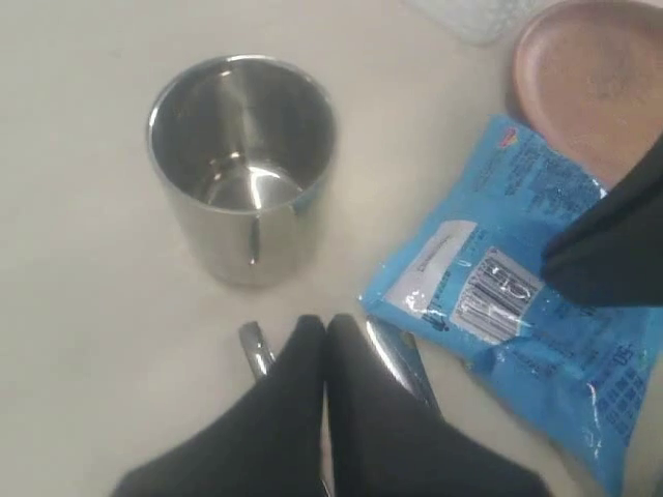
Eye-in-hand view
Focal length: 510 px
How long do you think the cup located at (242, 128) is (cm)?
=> roughly 9.3cm
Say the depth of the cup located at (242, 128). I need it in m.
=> roughly 0.215m
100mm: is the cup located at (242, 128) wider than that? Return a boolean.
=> false
